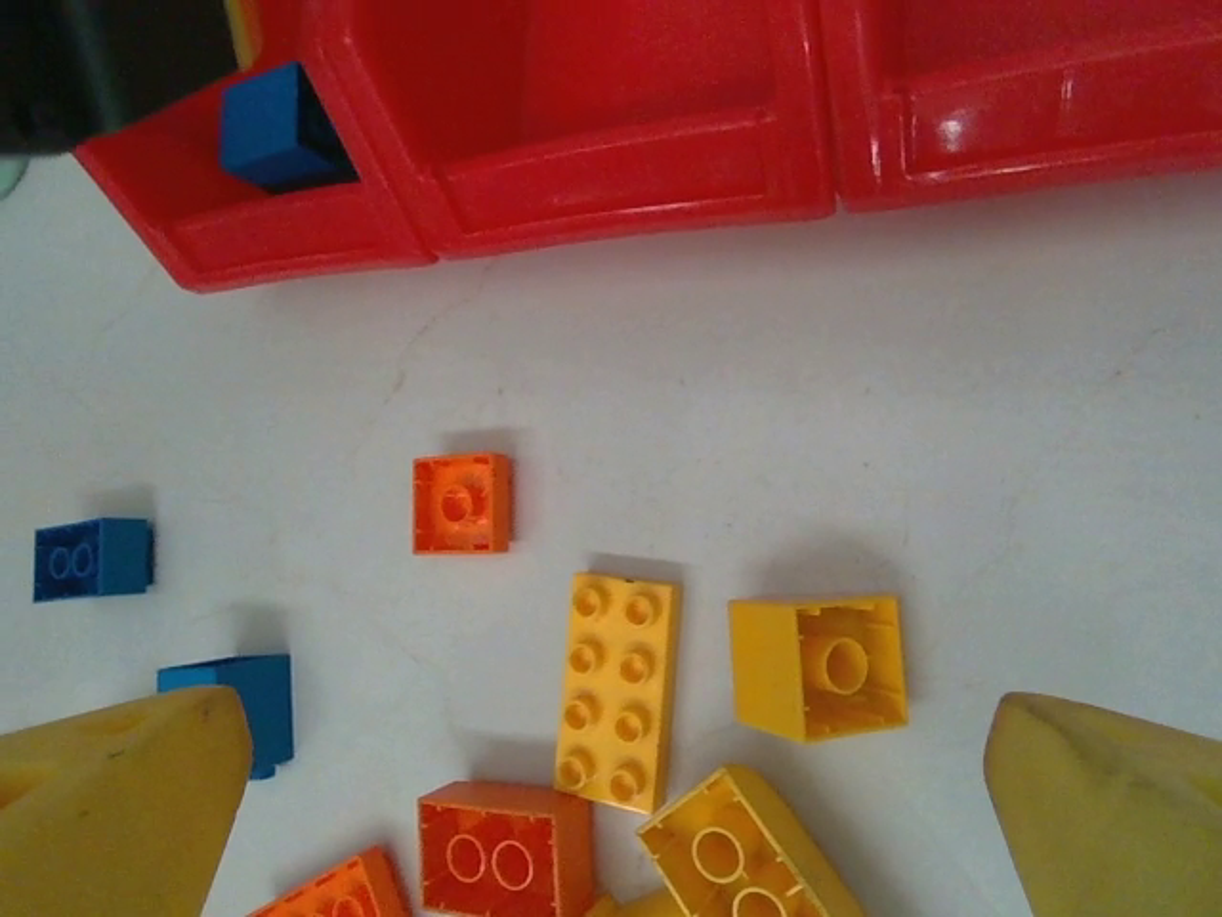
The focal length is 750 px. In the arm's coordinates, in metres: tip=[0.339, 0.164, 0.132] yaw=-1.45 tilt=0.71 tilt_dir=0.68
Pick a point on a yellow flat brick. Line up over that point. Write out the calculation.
Yellow flat brick: pixel (621, 690)
Going straight down, the gripper lands at: (777, 646)
Offset right in the image ~ -0.048 m
Offset up in the image ~ -0.016 m
Image right, in the arm's axes = (cos(yaw), sin(yaw)) = (cos(-1.45), sin(-1.45)) = (0.121, -0.993)
Image up, in the arm's axes = (-sin(yaw), cos(yaw)) = (0.993, 0.121)
Move = offset right * image right + offset up * image up = -0.048 * (0.121, -0.993) + (-0.016) * (0.993, 0.121) = (-0.022, 0.046) m
New position = tip + move = (0.339, 0.164) + (-0.022, 0.046) = (0.317, 0.210) m
Length of the move = sqrt((-0.022)**2 + 0.046**2) = 0.051 m
Lined up to begin with (within 0.02 m)? 0.051 >= 0.02, so no
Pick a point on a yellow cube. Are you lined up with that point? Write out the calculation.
Yellow cube: pixel (820, 665)
Going straight down, the gripper lands at: (777, 646)
Offset right in the image ~ 0.010 m
Offset up in the image ~ -0.004 m
Image right, in the arm's axes = (cos(yaw), sin(yaw)) = (cos(-1.45), sin(-1.45)) = (0.121, -0.993)
Image up, in the arm's axes = (-sin(yaw), cos(yaw)) = (0.993, 0.121)
Move = offset right * image right + offset up * image up = 0.010 * (0.121, -0.993) + (-0.004) * (0.993, 0.121) = (-0.003, -0.010) m
New position = tip + move = (0.339, 0.164) + (-0.003, -0.010) = (0.336, 0.154) m
Length of the move = sqrt((-0.003)**2 + (-0.010)**2) = 0.010 m
Lined up (within 0.02 m)? 0.010 < 0.02, so yes
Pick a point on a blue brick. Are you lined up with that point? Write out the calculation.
Blue brick: pixel (283, 128)
Going straight down, the gripper lands at: (777, 646)
Offset right in the image ~ -0.166 m
Offset up in the image ~ 0.167 m
Image right, in the arm's axes = (cos(yaw), sin(yaw)) = (cos(-1.45), sin(-1.45)) = (0.121, -0.993)
Image up, in the arm's axes = (-sin(yaw), cos(yaw)) = (0.993, 0.121)
Move = offset right * image right + offset up * image up = -0.166 * (0.121, -0.993) + 0.167 * (0.993, 0.121) = (0.146, 0.185) m
New position = tip + move = (0.339, 0.164) + (0.146, 0.185) = (0.485, 0.349) m
Length of the move = sqrt(0.146**2 + 0.185**2) = 0.236 m
Lined up (within 0.02 m)? 0.236 >= 0.02, so no
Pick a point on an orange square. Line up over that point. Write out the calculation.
Orange square: pixel (463, 501)
Going straight down, the gripper lands at: (777, 646)
Offset right in the image ~ -0.106 m
Offset up in the image ~ 0.038 m
Image right, in the arm's axes = (cos(yaw), sin(yaw)) = (cos(-1.45), sin(-1.45)) = (0.121, -0.993)
Image up, in the arm's axes = (-sin(yaw), cos(yaw)) = (0.993, 0.121)
Move = offset right * image right + offset up * image up = -0.106 * (0.121, -0.993) + 0.038 * (0.993, 0.121) = (0.025, 0.110) m
New position = tip + move = (0.339, 0.164) + (0.025, 0.110) = (0.364, 0.274) m
Length of the move = sqrt(0.025**2 + 0.110**2) = 0.113 m
Lined up to begin with (within 0.02 m)? 0.113 >= 0.02, so no
